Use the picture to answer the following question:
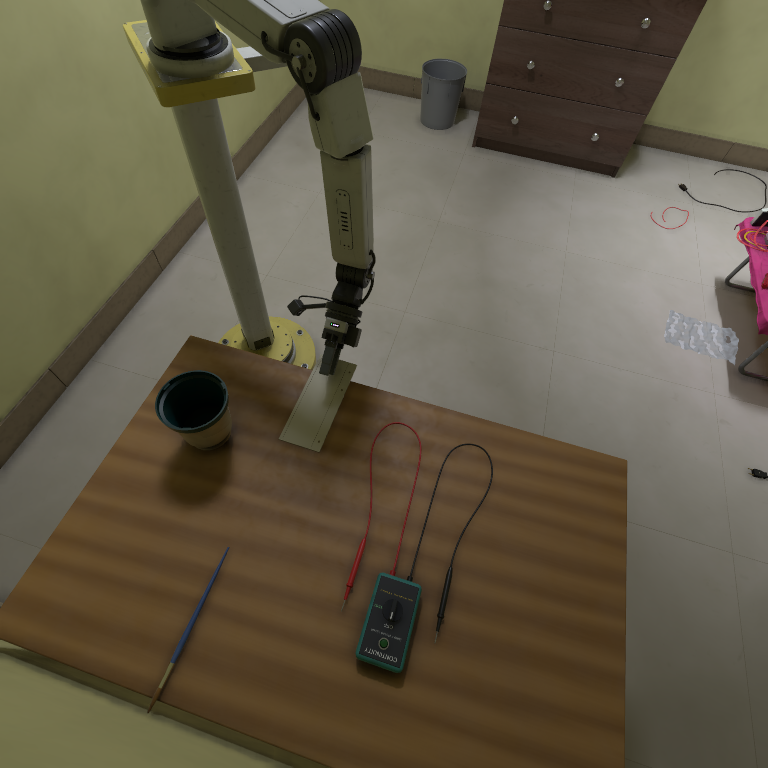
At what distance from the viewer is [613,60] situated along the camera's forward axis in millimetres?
2027

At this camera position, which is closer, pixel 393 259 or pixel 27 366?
pixel 27 366

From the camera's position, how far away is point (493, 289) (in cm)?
194.7

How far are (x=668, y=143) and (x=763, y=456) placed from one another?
191.4 cm

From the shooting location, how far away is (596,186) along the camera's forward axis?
94.24 inches

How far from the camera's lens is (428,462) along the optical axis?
83.3 centimetres

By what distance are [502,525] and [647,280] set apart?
172.4cm

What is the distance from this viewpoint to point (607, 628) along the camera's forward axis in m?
0.70

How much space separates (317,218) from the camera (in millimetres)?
2135

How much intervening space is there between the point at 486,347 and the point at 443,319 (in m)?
0.21

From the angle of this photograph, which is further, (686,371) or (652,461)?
(686,371)

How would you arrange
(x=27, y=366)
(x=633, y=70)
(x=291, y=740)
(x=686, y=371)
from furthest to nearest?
1. (x=633, y=70)
2. (x=686, y=371)
3. (x=27, y=366)
4. (x=291, y=740)

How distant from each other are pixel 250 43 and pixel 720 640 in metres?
1.72

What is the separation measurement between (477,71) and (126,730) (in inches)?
121.67

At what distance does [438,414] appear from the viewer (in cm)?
88.8

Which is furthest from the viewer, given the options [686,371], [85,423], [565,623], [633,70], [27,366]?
[633,70]

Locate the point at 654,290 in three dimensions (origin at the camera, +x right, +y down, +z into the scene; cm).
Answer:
(117.3, -40.6, 199.6)

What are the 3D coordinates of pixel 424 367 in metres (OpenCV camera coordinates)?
(0.150, -0.061, 1.708)

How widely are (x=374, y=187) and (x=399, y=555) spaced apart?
6.531ft

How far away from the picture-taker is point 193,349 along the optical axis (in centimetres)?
94.0

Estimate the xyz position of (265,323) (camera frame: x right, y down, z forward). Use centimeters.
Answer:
(-38.4, -19.6, 149.0)

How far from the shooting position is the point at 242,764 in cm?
53.1
